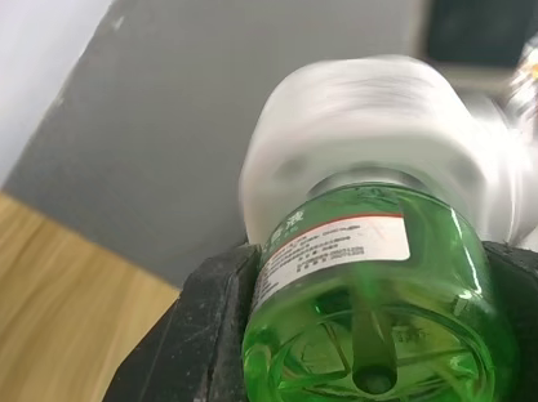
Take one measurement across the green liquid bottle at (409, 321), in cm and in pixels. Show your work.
True size ≈ 3.7 cm
Opposite edges: (249, 321), (503, 321)
Size in the image = 503 − 249 = 254 px
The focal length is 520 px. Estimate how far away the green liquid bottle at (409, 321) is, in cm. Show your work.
Distance = focal length × true size / size in the image = 520 × 3.7 / 254 = 7.6 cm
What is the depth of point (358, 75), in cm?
11.7
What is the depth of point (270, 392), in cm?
8.0
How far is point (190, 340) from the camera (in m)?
0.067
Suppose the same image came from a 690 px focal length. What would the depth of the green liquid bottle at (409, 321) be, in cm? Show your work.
Distance = focal length × true size / size in the image = 690 × 3.7 / 254 = 10.1 cm
